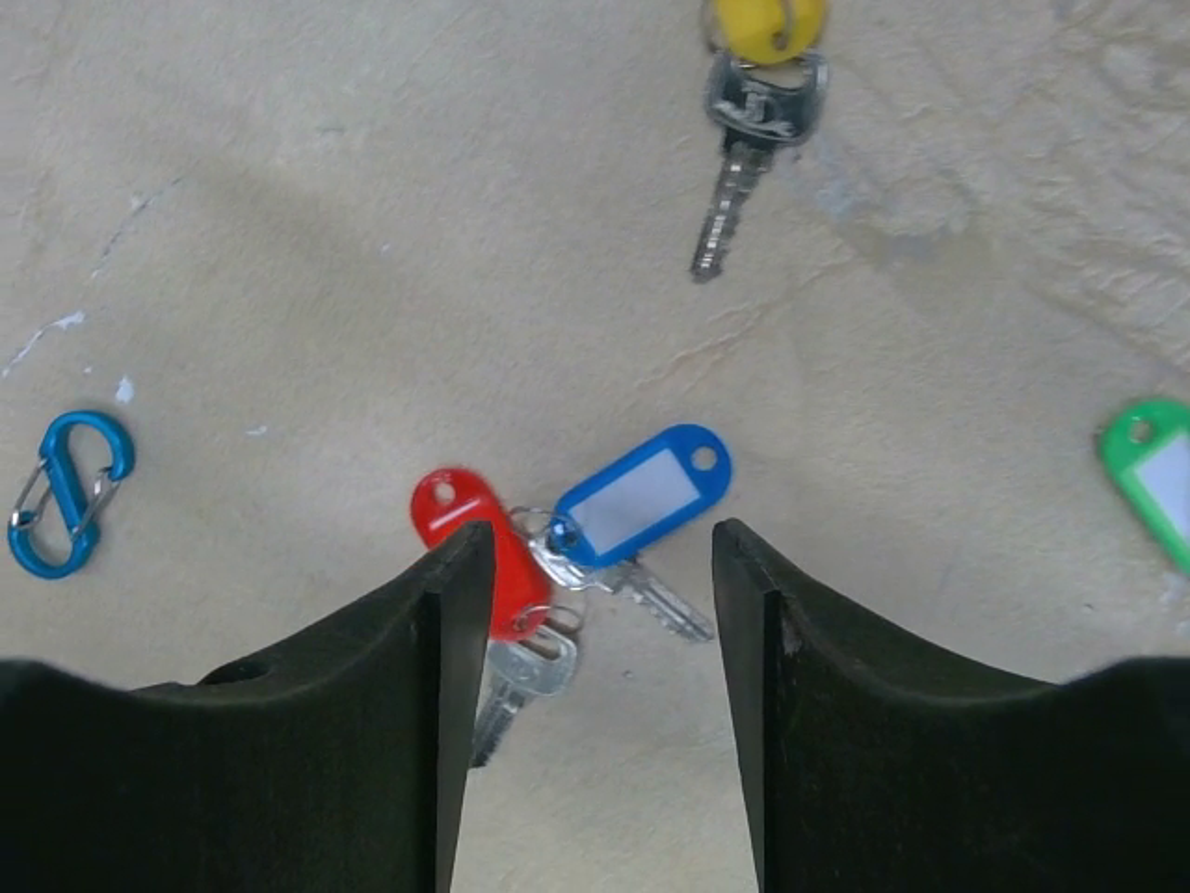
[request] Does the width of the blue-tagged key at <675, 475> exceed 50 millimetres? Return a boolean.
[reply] False
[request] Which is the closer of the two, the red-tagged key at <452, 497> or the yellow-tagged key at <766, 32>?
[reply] The yellow-tagged key
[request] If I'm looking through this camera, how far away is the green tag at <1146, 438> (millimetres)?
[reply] Approximately 167 millimetres
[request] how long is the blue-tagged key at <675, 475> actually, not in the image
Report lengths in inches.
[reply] Approximately 1.9 inches
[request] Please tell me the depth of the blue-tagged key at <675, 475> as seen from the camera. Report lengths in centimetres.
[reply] Approximately 17.9 centimetres
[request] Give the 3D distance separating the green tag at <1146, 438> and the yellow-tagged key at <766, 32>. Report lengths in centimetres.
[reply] Approximately 12.5 centimetres
